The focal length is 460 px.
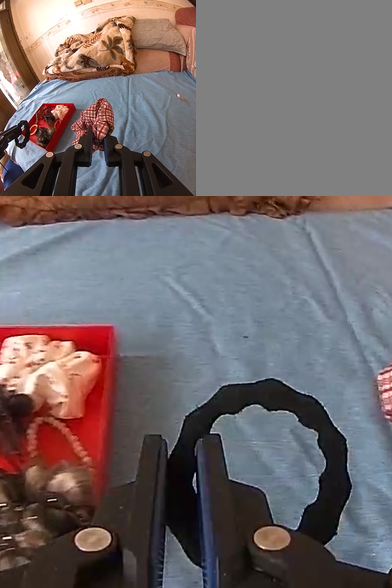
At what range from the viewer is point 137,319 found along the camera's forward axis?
45.0 centimetres

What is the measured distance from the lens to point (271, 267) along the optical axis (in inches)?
20.24

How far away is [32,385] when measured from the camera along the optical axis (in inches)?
13.05

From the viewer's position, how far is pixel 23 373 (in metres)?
0.347

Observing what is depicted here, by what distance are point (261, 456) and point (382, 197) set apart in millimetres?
524

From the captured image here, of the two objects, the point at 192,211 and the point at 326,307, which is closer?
the point at 326,307

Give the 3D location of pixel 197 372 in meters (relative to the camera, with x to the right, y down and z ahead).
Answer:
(0.001, -0.017, 0.405)

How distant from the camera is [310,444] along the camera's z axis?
0.354 meters

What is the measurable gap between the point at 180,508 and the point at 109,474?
22.1cm

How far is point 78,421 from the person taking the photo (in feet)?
1.172

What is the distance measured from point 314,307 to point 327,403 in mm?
130

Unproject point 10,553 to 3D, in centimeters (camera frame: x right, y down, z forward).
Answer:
(-10.4, 9.6, 23.7)

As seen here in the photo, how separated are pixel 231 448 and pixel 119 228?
36.7 cm

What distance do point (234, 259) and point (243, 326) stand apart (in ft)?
0.405

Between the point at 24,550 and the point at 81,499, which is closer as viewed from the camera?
the point at 24,550

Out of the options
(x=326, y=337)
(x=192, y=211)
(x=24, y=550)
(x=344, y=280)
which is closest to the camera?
(x=24, y=550)

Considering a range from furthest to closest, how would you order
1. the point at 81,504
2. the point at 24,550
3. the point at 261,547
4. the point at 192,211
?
the point at 192,211 > the point at 81,504 > the point at 24,550 > the point at 261,547

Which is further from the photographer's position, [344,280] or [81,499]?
[344,280]

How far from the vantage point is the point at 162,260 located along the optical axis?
1.721ft

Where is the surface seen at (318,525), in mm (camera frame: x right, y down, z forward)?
(34, 39, 123)

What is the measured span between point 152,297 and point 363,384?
0.232 m

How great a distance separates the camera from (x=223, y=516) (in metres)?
0.090

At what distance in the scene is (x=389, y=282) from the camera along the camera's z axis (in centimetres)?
49.9
